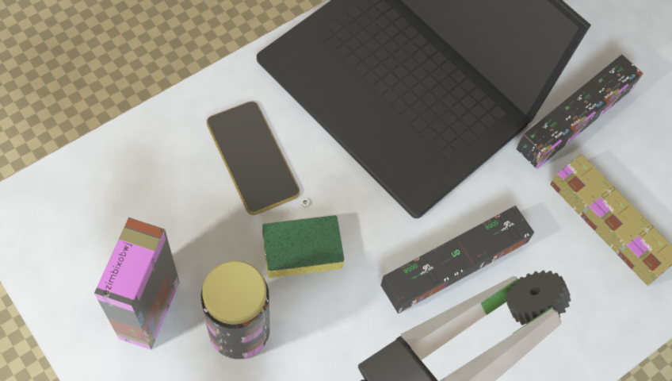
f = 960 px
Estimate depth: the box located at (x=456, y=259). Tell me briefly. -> Maybe 1.19 meters.
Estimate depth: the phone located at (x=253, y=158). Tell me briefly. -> Maybe 1.26 meters.
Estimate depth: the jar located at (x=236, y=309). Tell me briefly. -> Maybe 1.03 meters.
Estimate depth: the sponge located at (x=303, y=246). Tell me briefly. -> Maybe 1.19 meters.
